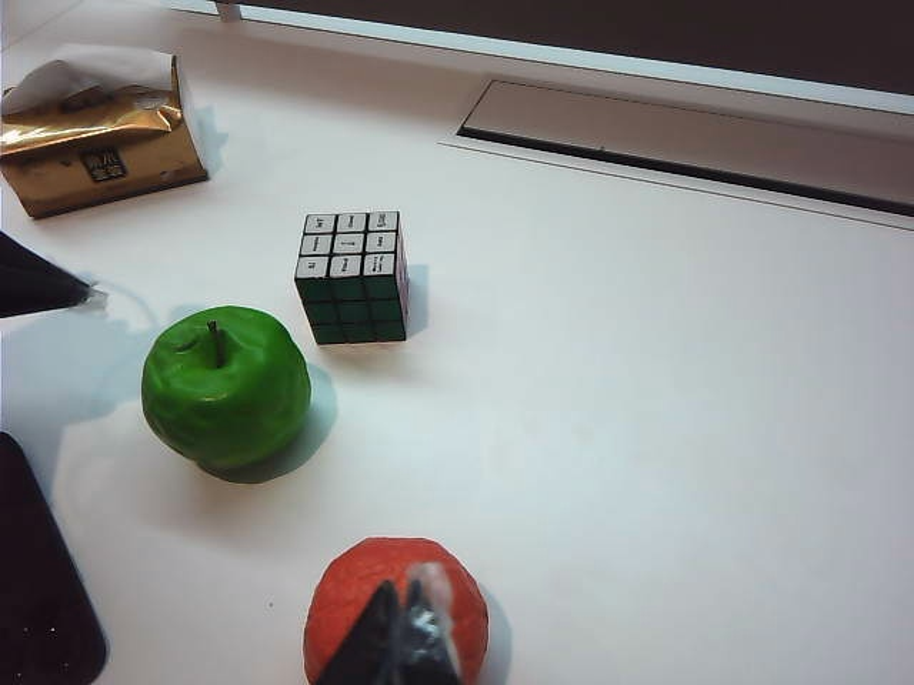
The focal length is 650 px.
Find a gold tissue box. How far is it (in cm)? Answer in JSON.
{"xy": [96, 146], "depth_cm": 47.4}
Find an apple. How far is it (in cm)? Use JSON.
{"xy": [226, 384], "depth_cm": 30.1}
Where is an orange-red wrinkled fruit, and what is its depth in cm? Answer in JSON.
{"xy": [379, 560], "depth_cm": 25.0}
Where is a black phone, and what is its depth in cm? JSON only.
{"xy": [52, 641], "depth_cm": 28.9}
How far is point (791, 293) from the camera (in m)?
0.416
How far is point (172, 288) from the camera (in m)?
0.443
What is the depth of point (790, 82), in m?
0.552
